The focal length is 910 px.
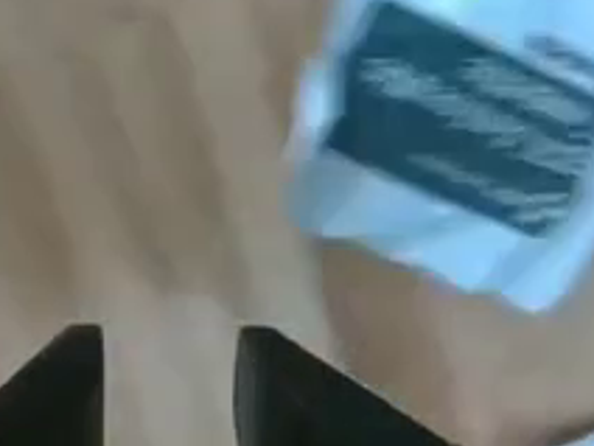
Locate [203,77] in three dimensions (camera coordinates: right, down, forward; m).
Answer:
(-0.012, -0.018, 0.111)

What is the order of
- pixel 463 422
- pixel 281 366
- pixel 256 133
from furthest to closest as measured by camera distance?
pixel 463 422, pixel 256 133, pixel 281 366

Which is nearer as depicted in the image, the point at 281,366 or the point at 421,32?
the point at 281,366

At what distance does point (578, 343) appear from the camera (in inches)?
5.45

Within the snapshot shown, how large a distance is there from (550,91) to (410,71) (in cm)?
1.9

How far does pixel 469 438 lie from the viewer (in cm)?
14.0

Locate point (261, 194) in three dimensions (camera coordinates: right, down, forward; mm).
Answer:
(-5, -4, 118)

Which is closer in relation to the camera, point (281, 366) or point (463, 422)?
point (281, 366)

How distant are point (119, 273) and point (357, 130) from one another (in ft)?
0.115

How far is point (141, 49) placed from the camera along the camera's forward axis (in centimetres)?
10.8

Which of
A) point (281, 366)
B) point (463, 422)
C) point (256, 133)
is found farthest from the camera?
point (463, 422)

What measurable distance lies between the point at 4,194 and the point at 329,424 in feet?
0.170

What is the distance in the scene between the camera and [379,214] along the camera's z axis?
0.403 ft

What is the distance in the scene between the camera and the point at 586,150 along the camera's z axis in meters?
0.128

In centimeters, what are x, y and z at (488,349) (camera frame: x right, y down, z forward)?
(2.6, 1.8, 13.5)

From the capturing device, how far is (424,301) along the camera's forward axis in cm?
13.0

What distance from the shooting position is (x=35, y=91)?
10.5 centimetres

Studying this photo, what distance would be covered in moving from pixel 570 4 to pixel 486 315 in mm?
42

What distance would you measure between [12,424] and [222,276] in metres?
0.049

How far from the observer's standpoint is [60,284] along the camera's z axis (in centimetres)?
11.4

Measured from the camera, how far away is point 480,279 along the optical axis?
0.426 feet

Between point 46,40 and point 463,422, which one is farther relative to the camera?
point 463,422
